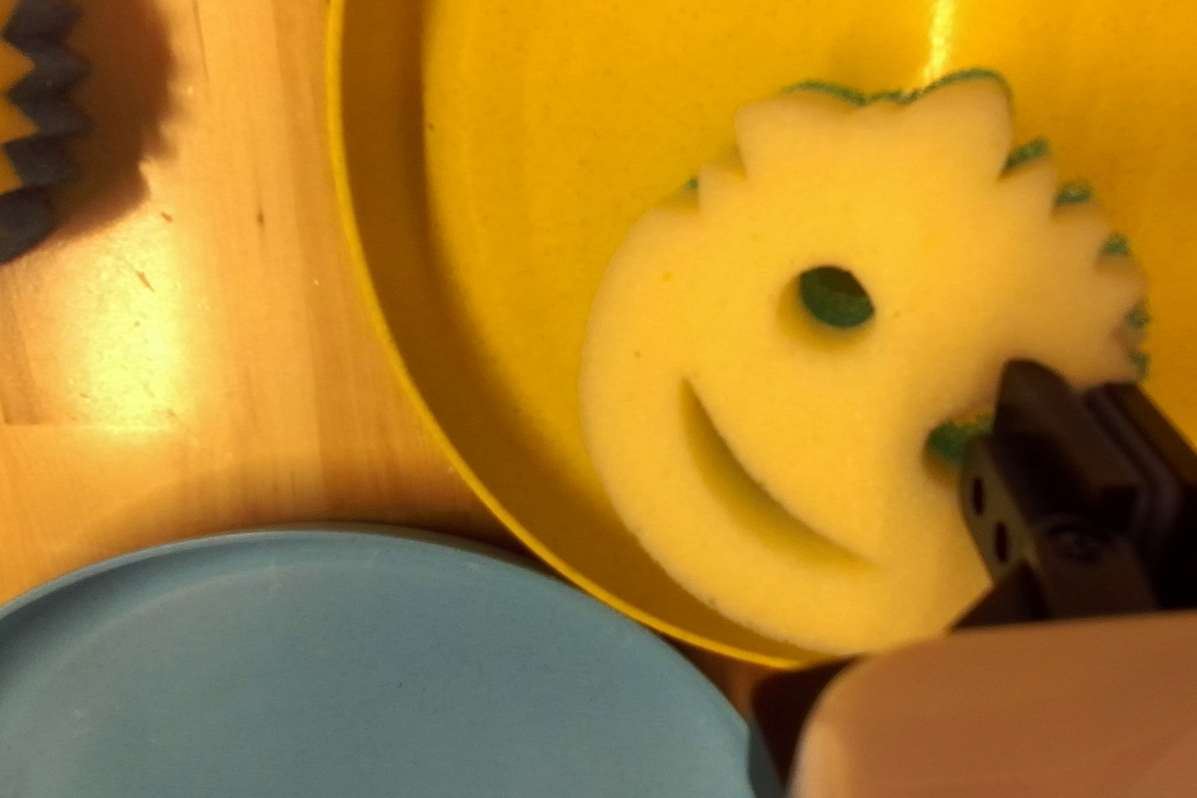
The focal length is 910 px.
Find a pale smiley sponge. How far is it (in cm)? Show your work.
Position in the image: (873, 258)
Edge pixels: (663, 567), (1046, 147)
Apparent size = √((1046 − 663)² + (567 − 147)²) = 568 px
True size ≈ 9.5 cm
Distance from the camera = focal length × true size ÷ apparent size = 910 × 9.5 ÷ 568 = 15.2 cm
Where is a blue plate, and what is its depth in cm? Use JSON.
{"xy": [283, 721], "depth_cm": 24.9}
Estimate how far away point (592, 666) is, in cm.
25.1
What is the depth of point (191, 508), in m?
0.226
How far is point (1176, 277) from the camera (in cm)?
22.5
